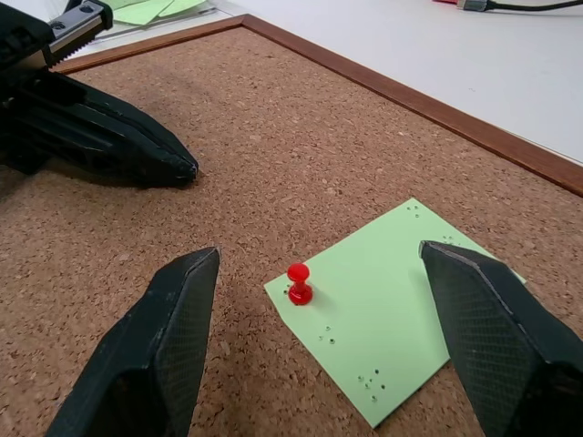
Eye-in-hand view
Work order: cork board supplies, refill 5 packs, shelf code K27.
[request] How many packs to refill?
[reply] 5 packs
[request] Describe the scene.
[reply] A cork board with a brown wooden frame lies on a white surface, and a light green square of paper is held to it by a red pushpin near one corner. Black gripper fingers reach in from the bottom edge, and another black device is at the upper left. More green paper and part of a cable can be seen in the background.
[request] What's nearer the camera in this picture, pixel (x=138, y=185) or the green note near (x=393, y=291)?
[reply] green note near (x=393, y=291)
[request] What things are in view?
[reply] There is a pinned sheet of paper, a pushpin, a framed cork board, black gripper parts, more paper in the background and part of a cable.
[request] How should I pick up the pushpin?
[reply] Grip it by its plastic head and pull it straight out, keeping clear of the sharp point.
